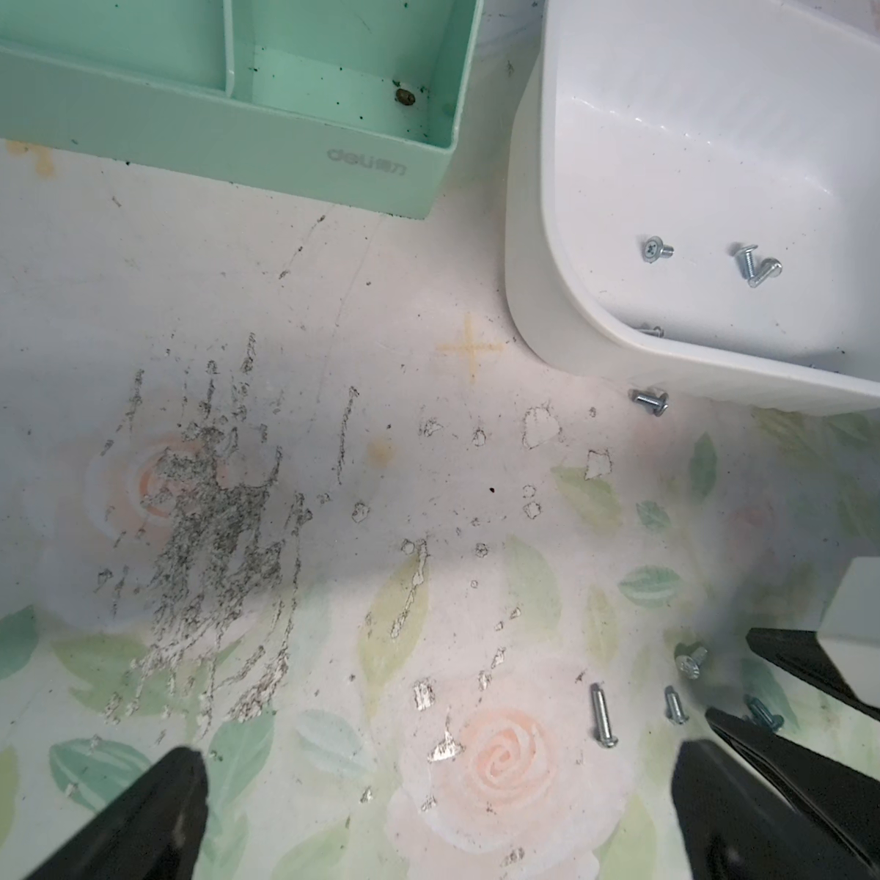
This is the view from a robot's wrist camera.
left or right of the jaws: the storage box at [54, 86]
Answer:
Left.
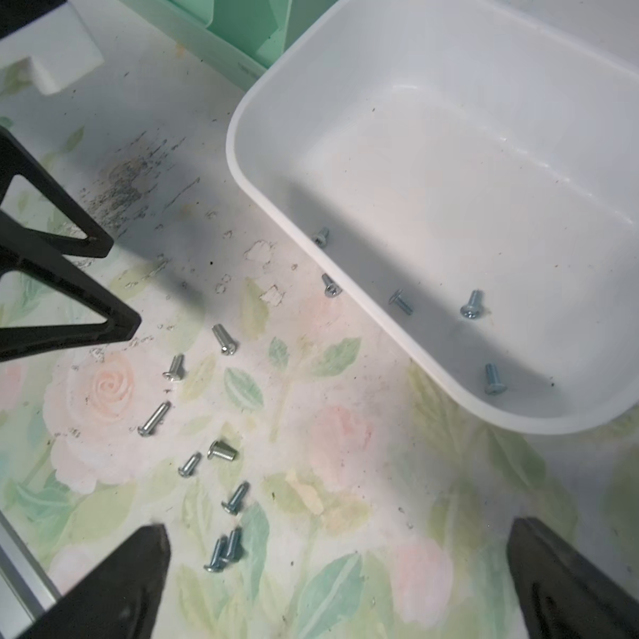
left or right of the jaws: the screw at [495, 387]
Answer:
Right.
